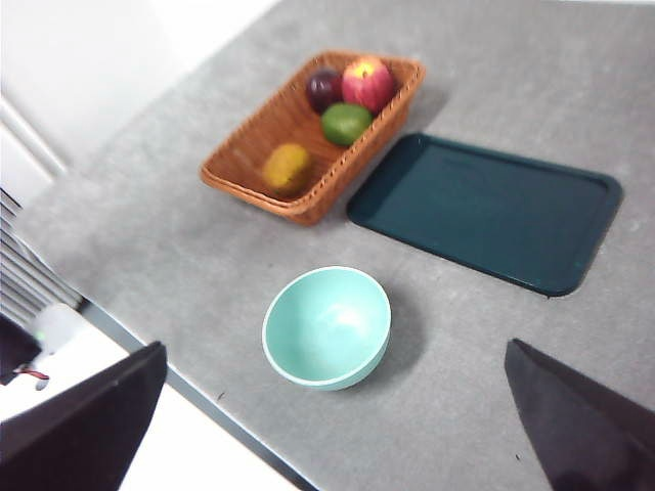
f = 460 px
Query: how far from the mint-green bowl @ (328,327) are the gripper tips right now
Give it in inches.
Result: 13.4
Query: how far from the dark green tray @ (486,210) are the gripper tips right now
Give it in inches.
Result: 16.9
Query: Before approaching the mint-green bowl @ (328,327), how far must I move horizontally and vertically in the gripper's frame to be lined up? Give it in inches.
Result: left by 0.3, down by 6.8
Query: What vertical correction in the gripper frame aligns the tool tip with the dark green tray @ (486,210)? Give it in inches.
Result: down by 3.1
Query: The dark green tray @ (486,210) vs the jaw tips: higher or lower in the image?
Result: higher
